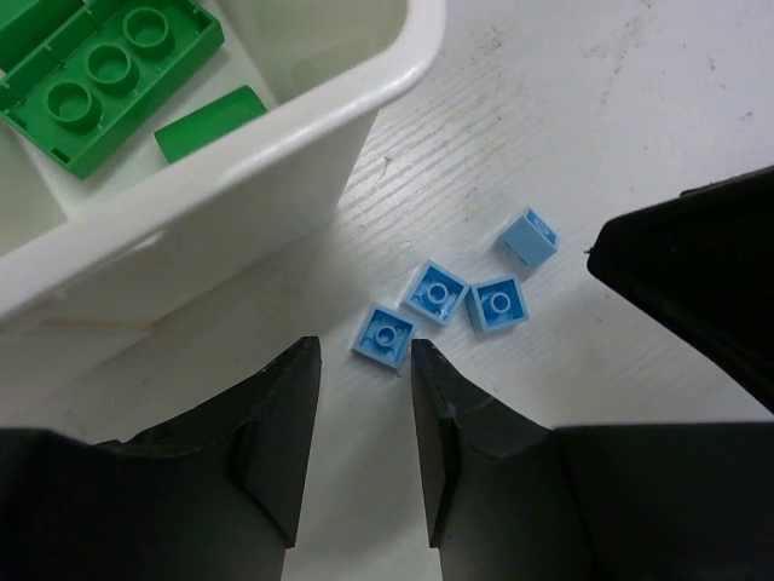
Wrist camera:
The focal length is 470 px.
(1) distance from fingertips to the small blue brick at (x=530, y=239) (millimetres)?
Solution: Approx. 62 mm.
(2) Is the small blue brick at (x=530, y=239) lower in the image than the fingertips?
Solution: No.
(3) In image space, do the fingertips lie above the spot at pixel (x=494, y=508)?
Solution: Yes.
